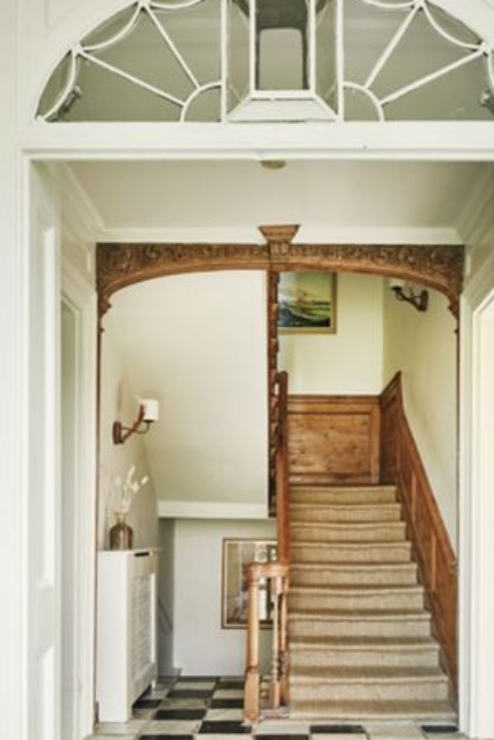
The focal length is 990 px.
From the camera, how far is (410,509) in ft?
24.5

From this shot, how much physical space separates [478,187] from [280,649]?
2879 mm

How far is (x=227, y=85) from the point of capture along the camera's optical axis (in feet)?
9.09

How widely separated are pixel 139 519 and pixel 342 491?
5.90 feet

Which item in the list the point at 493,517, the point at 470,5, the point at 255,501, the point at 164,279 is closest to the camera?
the point at 470,5

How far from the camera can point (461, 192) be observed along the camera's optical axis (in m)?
4.73

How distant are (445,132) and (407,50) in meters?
0.27

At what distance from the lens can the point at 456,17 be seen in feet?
9.03

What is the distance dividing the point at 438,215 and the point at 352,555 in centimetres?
291

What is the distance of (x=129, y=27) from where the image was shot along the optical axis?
283 centimetres

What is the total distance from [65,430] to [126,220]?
1165 millimetres

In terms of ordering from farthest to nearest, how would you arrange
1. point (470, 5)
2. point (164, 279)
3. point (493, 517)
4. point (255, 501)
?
point (255, 501) → point (164, 279) → point (493, 517) → point (470, 5)

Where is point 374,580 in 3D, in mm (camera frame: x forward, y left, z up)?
(6800, -884, -1465)

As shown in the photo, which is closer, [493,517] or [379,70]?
[379,70]

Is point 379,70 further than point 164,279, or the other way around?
point 164,279

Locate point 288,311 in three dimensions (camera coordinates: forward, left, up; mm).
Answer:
(9676, -405, 570)

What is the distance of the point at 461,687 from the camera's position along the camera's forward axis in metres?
5.18

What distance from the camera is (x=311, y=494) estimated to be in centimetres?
819

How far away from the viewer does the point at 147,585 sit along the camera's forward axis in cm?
637

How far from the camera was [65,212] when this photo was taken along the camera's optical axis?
4754mm

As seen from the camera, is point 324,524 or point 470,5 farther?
point 324,524

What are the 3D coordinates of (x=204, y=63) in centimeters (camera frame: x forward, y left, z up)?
(281, 12, 86)

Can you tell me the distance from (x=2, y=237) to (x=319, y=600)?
437cm
